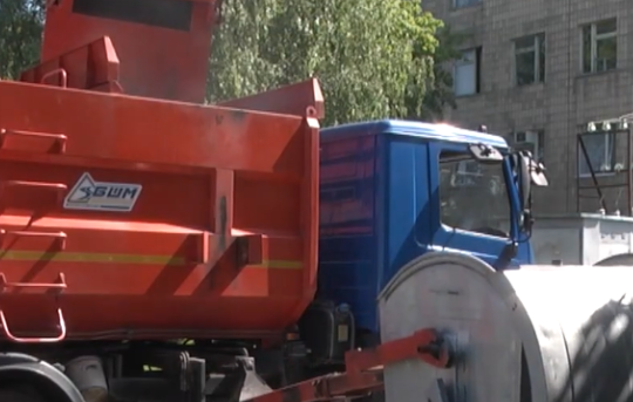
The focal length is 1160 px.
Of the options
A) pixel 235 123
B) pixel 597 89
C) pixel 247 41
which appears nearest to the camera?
pixel 235 123

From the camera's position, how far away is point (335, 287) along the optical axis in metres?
8.29

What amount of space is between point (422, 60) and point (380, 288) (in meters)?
14.5

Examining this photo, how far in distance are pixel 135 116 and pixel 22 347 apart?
5.08 ft

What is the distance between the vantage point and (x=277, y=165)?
761cm

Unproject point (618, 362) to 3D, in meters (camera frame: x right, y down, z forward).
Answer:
(1.33, 0.72, 5.17)

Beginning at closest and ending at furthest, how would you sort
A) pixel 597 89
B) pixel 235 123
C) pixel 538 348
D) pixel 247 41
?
pixel 538 348 < pixel 235 123 < pixel 247 41 < pixel 597 89

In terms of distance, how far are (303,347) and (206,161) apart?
1608mm

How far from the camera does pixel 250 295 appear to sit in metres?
7.46

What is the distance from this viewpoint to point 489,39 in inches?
1227

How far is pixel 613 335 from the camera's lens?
5228 mm

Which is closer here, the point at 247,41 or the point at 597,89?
the point at 247,41

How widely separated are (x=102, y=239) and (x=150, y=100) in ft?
3.00

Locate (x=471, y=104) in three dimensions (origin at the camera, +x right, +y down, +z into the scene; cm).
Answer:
(418, -259, 3178)

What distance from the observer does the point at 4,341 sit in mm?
6729

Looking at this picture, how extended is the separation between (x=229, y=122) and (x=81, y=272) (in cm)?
139

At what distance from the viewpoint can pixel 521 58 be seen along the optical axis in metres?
30.7

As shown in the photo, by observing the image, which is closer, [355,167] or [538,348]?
[538,348]

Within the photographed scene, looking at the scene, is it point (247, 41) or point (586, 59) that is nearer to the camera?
point (247, 41)

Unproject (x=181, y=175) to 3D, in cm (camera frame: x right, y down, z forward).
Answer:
(-85, -16, 722)

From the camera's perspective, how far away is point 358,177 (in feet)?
26.9

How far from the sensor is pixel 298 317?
7823 millimetres

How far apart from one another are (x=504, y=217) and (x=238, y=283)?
225 centimetres
